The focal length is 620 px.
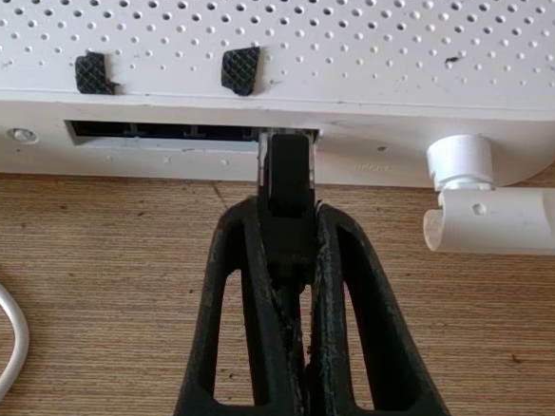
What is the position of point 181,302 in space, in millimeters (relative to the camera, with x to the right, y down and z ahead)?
(-23, 23, 146)

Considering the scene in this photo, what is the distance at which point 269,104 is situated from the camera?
130mm

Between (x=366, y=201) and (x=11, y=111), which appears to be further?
(x=366, y=201)

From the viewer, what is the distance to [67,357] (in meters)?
0.138

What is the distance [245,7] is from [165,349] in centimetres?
7.9

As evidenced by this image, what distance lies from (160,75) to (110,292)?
0.173 ft

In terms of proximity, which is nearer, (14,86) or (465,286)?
(14,86)

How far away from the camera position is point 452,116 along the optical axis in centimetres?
13.3

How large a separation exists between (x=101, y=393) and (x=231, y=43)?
83 mm

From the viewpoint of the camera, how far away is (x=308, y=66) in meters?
0.133

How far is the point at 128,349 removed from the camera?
0.140m

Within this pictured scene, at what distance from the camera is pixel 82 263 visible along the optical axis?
0.147 m

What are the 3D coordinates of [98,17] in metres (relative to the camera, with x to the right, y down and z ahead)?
(-0.039, -0.041, 0.132)

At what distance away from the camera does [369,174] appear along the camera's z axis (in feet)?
0.509

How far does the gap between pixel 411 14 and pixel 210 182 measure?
62 millimetres

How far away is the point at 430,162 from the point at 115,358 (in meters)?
0.085

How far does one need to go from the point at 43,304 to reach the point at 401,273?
0.287ft

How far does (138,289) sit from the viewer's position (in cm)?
14.6

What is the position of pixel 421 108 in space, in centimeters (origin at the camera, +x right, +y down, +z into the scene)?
(3.0, -2.0, 13.2)

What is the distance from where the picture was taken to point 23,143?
14.2 cm
